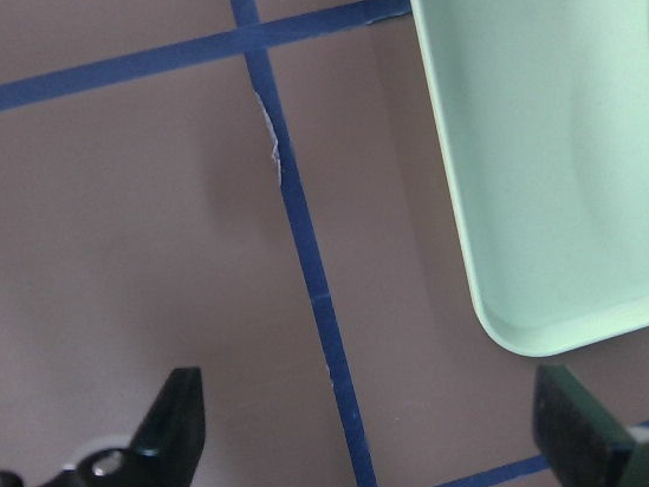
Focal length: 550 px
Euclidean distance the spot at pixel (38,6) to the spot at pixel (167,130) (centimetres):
6.8
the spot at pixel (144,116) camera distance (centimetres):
23.4
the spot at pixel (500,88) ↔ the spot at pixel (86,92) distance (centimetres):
17.9
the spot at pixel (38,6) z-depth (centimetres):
22.1
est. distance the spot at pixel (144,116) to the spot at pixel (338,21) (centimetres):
9.1
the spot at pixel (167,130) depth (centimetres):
23.6
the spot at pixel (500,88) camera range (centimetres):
24.9
